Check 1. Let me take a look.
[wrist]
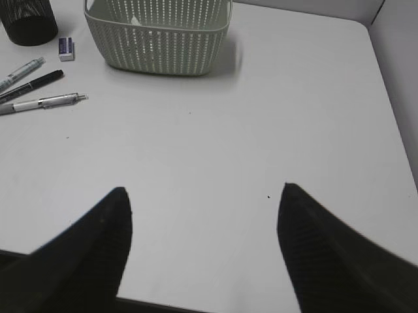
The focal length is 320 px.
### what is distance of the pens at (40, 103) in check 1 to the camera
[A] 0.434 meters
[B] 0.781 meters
A

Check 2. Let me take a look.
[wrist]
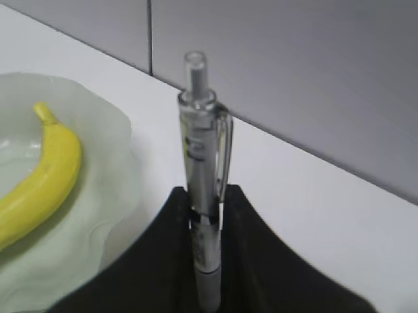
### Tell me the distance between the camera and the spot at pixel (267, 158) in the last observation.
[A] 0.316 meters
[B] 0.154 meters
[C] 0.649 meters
A

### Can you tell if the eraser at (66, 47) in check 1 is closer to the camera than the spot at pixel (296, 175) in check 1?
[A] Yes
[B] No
B

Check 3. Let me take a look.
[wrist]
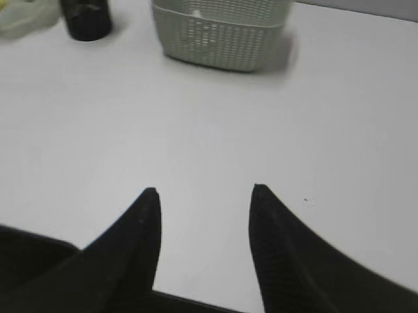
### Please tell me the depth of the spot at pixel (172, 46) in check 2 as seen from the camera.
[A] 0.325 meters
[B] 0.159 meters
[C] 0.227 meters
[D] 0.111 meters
A

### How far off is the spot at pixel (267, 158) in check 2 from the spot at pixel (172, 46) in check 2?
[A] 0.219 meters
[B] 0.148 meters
B

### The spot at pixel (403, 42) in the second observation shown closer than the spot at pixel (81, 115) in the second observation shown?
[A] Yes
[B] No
A

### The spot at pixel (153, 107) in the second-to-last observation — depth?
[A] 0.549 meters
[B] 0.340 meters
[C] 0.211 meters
B

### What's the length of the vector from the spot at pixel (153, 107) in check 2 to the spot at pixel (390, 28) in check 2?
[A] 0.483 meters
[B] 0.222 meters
B

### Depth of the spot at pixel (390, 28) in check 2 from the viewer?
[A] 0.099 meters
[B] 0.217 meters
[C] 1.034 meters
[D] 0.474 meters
B

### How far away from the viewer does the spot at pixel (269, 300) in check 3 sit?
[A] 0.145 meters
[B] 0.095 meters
B

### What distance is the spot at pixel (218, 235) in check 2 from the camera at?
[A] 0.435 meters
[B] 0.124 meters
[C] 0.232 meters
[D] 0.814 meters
B

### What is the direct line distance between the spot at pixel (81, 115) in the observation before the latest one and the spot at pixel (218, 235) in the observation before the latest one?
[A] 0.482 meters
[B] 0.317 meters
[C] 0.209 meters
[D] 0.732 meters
C

